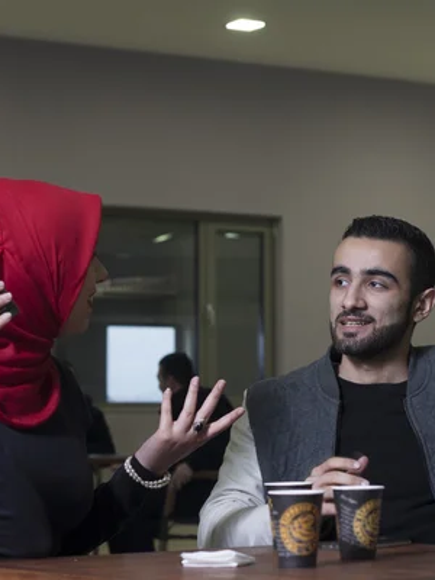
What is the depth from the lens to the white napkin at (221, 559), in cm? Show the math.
Edge pixels: (181, 558), (254, 558)
Actual size across the line of sight ≈ 10.6 cm
Size in the image = 254 − 181 = 73 px
Focal length ≈ 1440 px
Distance from the camera = focal length × actual size ÷ size in the image = 1440 × 10.6 ÷ 73 = 209.1 cm
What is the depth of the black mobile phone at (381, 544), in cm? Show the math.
Edge pixels: (319, 544), (411, 544)
Actual size across the line of sight ≈ 15.6 cm
Size in the image = 411 − 319 = 92 px
Distance from the camera = focal length × actual size ÷ size in the image = 1440 × 15.6 ÷ 92 = 244.2 cm
